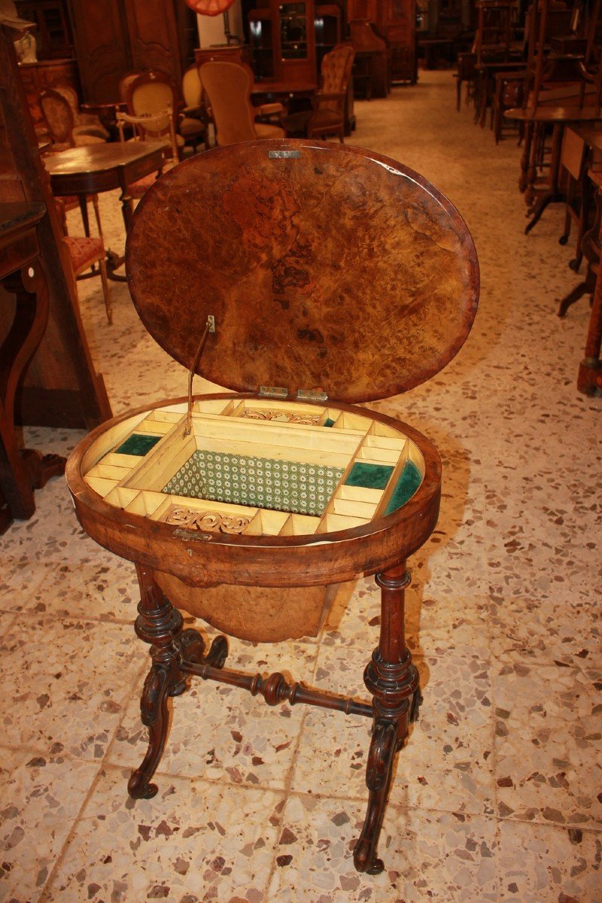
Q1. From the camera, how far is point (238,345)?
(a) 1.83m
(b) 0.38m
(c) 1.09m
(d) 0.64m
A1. (a) 1.83m

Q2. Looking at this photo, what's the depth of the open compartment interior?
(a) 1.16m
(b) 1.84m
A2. (b) 1.84m

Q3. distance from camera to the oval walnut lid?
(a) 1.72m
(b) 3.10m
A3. (a) 1.72m

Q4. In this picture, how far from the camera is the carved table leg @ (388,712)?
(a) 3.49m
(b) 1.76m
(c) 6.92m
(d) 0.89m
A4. (b) 1.76m

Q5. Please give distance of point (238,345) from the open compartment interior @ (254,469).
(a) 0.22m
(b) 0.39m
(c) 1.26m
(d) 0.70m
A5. (a) 0.22m

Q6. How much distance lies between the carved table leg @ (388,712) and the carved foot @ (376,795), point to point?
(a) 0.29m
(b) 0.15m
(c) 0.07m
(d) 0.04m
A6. (b) 0.15m

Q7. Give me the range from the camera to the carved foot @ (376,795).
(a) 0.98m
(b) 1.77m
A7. (b) 1.77m

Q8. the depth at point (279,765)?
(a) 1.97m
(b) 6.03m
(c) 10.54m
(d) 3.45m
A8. (a) 1.97m

